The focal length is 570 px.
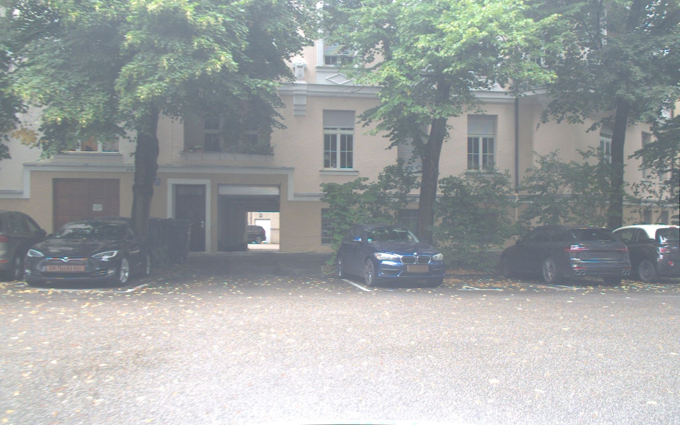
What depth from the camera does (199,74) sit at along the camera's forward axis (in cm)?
1014

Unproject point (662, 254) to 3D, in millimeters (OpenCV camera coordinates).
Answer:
(7947, 1074, 14341)

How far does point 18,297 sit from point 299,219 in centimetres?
1341

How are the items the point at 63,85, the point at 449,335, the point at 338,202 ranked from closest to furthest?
the point at 449,335
the point at 63,85
the point at 338,202

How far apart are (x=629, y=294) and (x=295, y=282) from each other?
7439 mm

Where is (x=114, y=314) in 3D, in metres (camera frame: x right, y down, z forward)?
(-3.48, 1.52, 8.63)

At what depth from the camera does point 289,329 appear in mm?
7564

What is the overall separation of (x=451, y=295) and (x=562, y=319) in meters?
2.86

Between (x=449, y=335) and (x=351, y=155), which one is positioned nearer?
(x=449, y=335)

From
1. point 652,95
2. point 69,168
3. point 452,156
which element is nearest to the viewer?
point 652,95

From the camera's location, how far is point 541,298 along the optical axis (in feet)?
34.7

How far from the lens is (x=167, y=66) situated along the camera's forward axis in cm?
996

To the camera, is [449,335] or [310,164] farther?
[310,164]

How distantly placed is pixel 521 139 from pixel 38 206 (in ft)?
64.4

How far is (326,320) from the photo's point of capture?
812 cm

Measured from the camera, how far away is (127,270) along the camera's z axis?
12605mm

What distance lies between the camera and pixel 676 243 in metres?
14.4

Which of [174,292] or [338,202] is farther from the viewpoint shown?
[338,202]

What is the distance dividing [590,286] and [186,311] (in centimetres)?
899

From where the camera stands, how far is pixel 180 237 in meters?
18.1

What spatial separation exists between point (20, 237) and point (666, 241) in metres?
15.6

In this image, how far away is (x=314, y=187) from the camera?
23.3 meters

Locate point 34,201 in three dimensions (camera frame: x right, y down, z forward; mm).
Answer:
(-11751, -262, 21624)
